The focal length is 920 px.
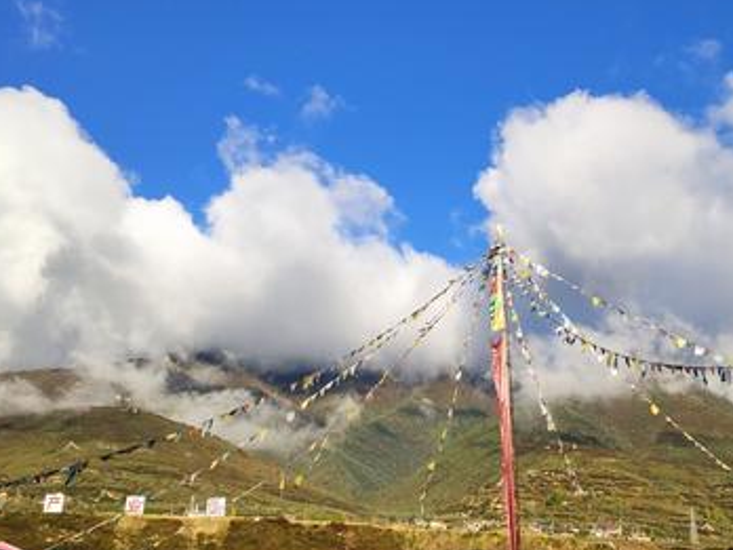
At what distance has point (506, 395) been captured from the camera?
27736 millimetres

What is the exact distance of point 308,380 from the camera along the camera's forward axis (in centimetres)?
3169

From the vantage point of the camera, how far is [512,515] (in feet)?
88.8

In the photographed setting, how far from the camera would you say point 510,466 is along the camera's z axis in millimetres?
28009

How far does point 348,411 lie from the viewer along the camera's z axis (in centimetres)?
3648
